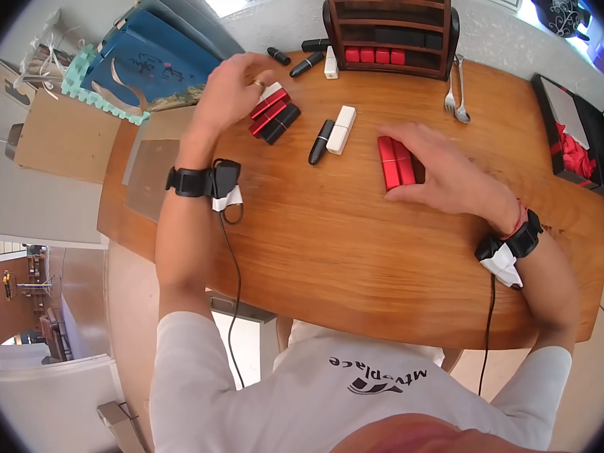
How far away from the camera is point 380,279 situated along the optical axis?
293mm

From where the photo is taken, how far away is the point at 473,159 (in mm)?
259

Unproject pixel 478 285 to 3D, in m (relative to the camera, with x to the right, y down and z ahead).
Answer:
(0.246, 0.084, 0.247)

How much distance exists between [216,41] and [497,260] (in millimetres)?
582

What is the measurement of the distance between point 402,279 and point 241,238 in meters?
0.254

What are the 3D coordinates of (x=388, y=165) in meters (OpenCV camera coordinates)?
(0.115, -0.081, 0.286)

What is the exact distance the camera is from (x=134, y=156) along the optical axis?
0.476 m

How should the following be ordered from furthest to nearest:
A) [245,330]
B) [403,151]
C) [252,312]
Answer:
1. [252,312]
2. [245,330]
3. [403,151]

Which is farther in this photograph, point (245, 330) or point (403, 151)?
point (245, 330)

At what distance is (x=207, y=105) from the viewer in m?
0.237

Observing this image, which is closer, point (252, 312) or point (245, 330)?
point (245, 330)

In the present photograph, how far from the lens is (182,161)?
0.250 m

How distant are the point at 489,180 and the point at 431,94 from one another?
0.182 m

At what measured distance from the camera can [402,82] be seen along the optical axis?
305 mm

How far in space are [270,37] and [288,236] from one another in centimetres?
40.1

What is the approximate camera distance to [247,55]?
249 mm

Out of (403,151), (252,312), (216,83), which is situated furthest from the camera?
(252,312)

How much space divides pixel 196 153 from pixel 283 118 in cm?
16.6

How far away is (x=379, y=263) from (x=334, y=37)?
33.5 cm

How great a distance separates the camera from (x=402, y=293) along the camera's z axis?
0.918ft

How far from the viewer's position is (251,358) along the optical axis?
562 millimetres

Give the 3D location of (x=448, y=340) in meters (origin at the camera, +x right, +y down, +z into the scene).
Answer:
(0.205, 0.161, 0.249)
